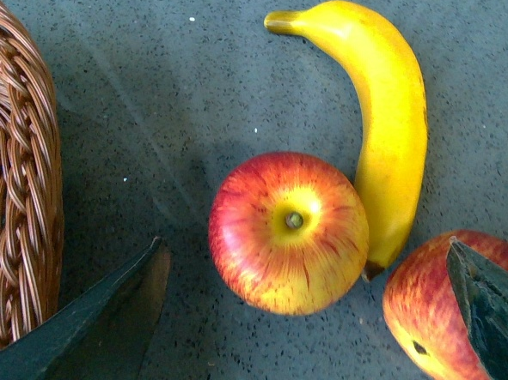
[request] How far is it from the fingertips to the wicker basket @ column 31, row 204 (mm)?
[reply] Approximately 100 millimetres.
